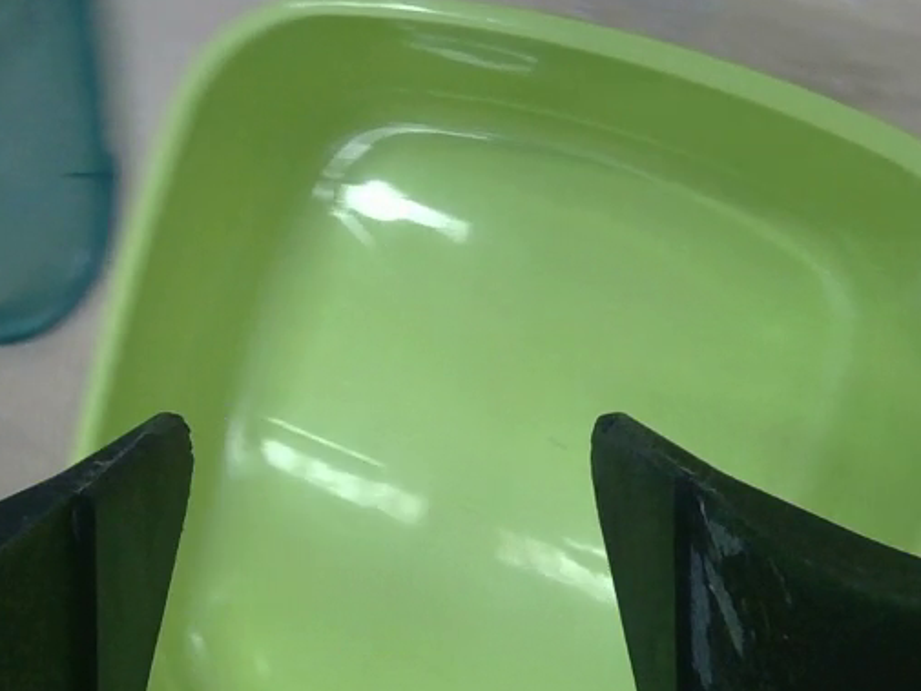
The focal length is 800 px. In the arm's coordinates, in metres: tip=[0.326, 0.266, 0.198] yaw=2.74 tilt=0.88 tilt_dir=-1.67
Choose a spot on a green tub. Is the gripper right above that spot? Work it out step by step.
Green tub: at (506, 225)
Where the gripper would land: (550, 355)
Error right in the picture: about -0.018 m
Error up in the picture: about 0.053 m
Picture right, in the arm's axes = (cos(yaw), sin(yaw)) = (cos(2.74), sin(2.74)) = (-0.920, 0.391)
Picture up, in the arm's axes = (-sin(yaw), cos(yaw)) = (-0.391, -0.920)
Move = error right * picture right + error up * picture up = -0.018 * (-0.920, 0.391) + 0.053 * (-0.391, -0.920) = (-0.004, -0.056) m
Goal = tip + move = (0.326, 0.266) + (-0.004, -0.056) = (0.322, 0.210) m
Length of the move = sqrt((-0.004)^2 + (-0.056)^2) = 0.056 m
Lined up (within 0.02 m)? 0.056 >= 0.02, so no
